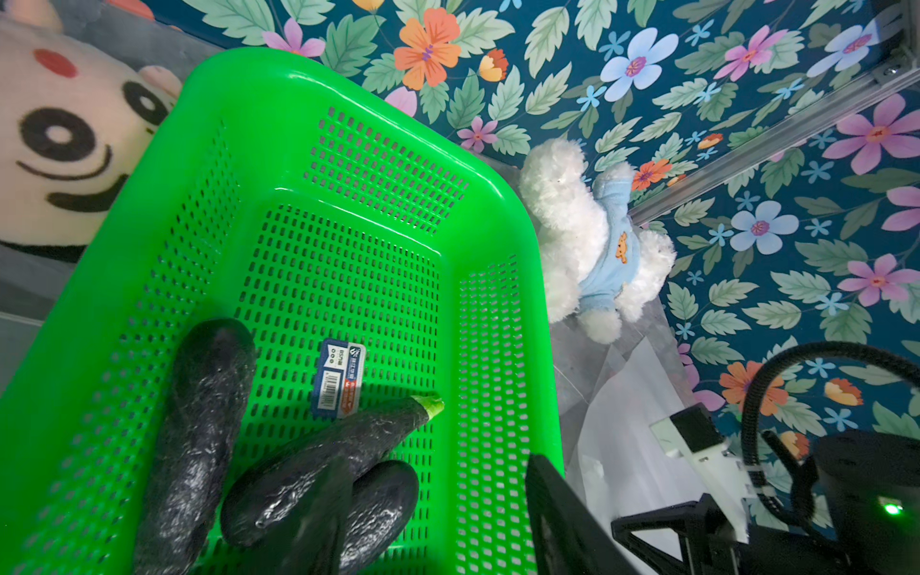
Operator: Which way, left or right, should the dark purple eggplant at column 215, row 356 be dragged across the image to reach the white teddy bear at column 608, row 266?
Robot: right
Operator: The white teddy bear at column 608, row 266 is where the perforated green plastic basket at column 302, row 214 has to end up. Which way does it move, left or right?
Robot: right
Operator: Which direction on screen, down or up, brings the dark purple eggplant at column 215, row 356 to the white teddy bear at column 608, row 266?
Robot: up
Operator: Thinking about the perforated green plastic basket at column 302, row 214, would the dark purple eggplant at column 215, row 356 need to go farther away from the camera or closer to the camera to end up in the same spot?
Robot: farther
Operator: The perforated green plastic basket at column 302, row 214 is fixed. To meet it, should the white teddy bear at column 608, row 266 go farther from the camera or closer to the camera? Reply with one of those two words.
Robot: closer
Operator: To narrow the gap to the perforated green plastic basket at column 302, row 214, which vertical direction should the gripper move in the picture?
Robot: up
